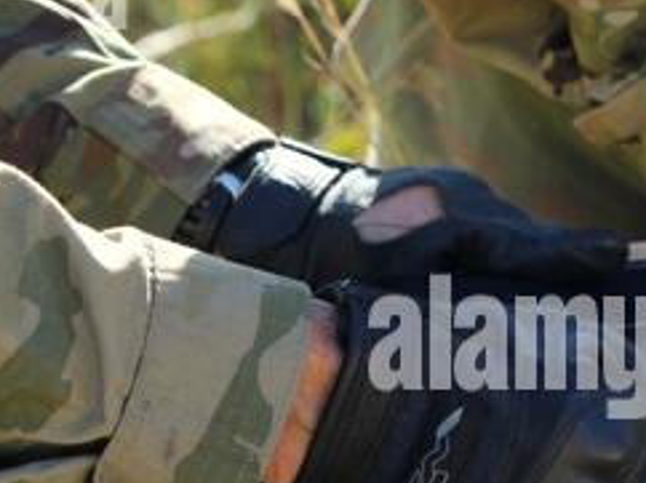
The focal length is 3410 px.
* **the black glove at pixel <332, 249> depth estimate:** 1.41 meters
